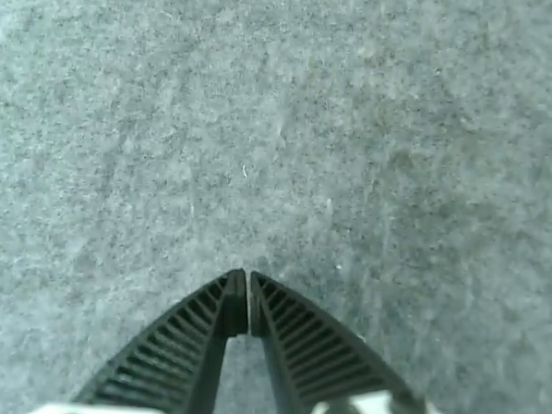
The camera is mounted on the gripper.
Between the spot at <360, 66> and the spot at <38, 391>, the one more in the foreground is the spot at <38, 391>.
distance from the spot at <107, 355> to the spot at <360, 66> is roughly 15.3 centimeters
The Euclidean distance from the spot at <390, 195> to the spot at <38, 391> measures 14.7 centimeters.
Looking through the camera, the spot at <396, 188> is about 16.7 centimeters away.
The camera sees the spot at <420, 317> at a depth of 15.3 centimeters.
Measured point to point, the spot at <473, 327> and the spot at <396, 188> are 5.8 centimeters apart.
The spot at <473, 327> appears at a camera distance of 15.3 centimeters.
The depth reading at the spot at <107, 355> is 14.7 centimeters.
